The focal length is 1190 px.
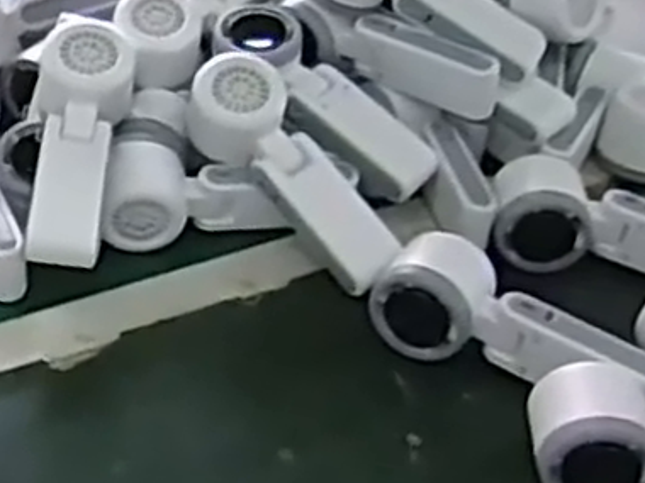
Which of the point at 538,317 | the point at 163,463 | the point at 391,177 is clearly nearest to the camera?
the point at 163,463

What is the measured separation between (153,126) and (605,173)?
0.32 m

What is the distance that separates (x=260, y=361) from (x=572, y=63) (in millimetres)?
365

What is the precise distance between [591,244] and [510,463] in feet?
0.58

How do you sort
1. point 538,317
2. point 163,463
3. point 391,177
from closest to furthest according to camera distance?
1. point 163,463
2. point 538,317
3. point 391,177

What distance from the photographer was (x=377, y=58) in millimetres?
808

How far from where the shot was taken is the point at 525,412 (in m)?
0.63

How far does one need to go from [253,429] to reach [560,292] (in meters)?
0.25

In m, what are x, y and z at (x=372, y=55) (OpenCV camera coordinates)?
(0.033, -0.126, 0.808)

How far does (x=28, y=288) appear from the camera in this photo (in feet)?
2.24

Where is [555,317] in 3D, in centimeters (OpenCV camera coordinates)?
(12.5, 4.1, 65.9)

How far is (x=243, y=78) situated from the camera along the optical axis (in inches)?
28.49

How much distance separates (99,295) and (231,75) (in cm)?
15.7

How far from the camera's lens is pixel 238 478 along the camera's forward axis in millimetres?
593

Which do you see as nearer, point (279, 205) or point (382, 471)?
point (382, 471)

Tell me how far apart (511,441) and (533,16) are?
361mm

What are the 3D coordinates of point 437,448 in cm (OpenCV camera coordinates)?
(5.9, 10.8, 62.8)

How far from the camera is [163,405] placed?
623 millimetres

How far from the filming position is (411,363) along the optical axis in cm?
67.4

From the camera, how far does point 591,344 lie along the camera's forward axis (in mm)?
646

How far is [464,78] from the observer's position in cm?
78.3

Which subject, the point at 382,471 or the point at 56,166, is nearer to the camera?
the point at 382,471
